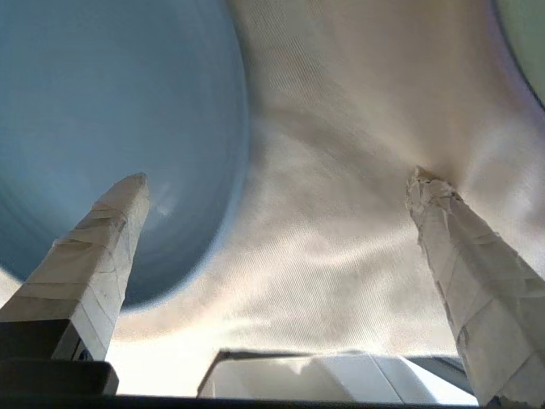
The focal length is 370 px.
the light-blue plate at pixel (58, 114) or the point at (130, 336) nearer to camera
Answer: The light-blue plate at pixel (58, 114)
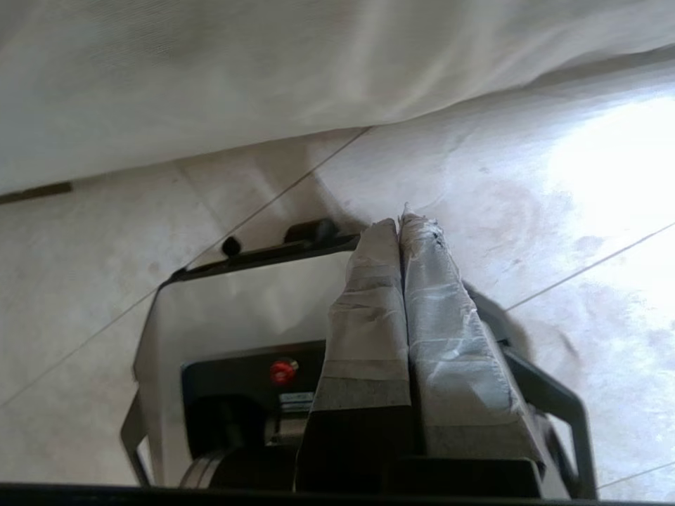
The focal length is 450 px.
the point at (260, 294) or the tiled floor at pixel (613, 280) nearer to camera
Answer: The point at (260, 294)
